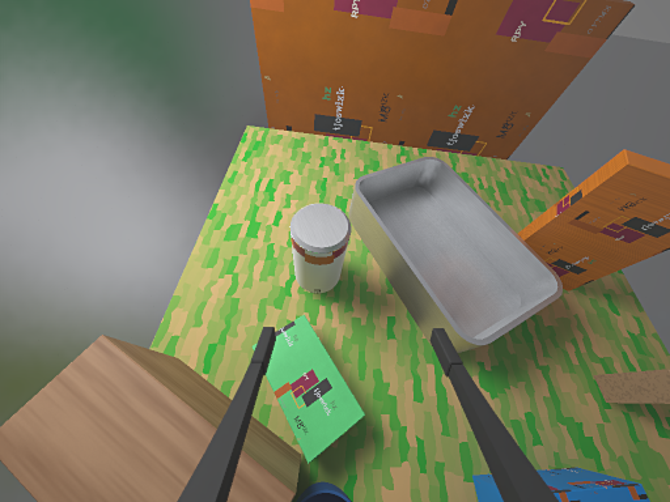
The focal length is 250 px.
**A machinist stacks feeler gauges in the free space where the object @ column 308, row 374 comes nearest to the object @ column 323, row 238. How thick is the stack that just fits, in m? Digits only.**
0.042

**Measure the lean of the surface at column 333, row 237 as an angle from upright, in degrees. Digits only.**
89

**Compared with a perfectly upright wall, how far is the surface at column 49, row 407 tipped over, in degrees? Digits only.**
90

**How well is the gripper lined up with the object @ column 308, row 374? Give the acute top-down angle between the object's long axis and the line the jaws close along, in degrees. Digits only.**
56

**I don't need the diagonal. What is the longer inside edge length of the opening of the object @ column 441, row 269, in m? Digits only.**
0.262

